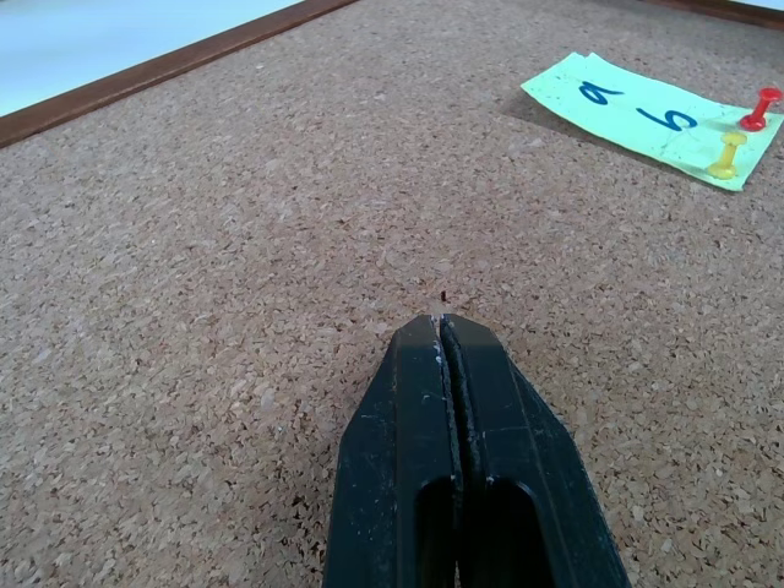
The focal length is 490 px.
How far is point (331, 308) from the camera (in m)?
0.119
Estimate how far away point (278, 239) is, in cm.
13.6
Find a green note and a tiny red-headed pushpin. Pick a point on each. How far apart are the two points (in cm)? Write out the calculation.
Green note: pixel (646, 115), depth ≈ 17.3 cm
Tiny red-headed pushpin: pixel (752, 123), depth ≈ 16.8 cm
Offset in the image plane ≈ 3.5 cm
Depth offset = 17.3 − 16.8 = 0.5 cm
Total distance = √(offset in the image plane² + depth offset²) = √(3.5² + 0.5²) = 3.5 cm
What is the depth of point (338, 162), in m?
0.159
